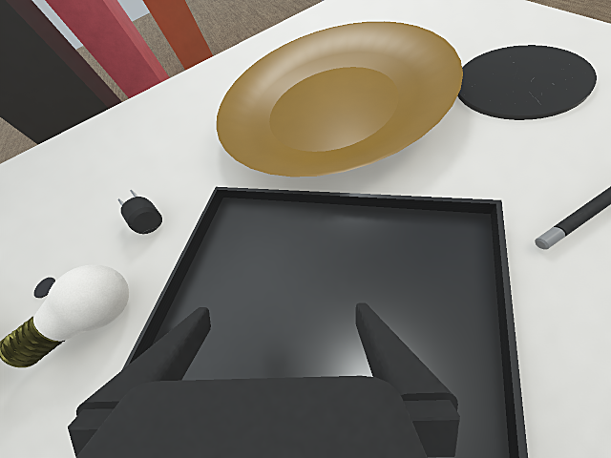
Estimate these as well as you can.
Q: fingertips—the tray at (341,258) distance, in cm?
A: Approximately 6.6 cm.
Q: fingertips—the charger distance, in cm?
A: Approximately 16.4 cm.
Q: fingertips—the coaster at (526,82) distance, in cm?
A: Approximately 26.1 cm.
Q: fingertips—the plate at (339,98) distance, in cm?
A: Approximately 22.4 cm.
Q: fingertips—the coin at (44,287) distance, in cm?
A: Approximately 24.1 cm.
Q: fingertips—the bulb distance, in cm?
A: Approximately 14.3 cm.
